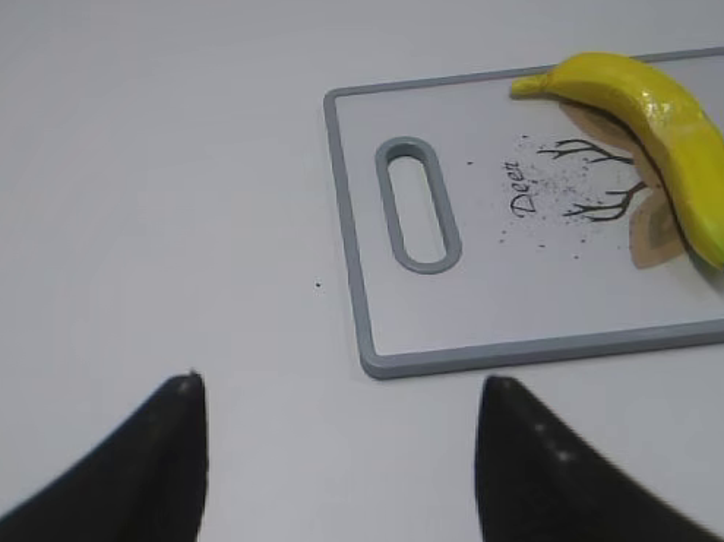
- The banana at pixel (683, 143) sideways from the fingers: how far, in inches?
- It's 8.0 in to the right.
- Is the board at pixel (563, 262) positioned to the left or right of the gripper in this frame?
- Confirmed: right.
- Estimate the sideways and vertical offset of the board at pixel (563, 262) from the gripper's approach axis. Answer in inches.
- It's 5.1 in to the right and 3.2 in down.
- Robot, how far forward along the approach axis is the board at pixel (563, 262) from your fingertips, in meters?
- 0.277 m along the approach axis.
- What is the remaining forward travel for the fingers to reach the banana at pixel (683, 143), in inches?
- Approx. 12.4 in.
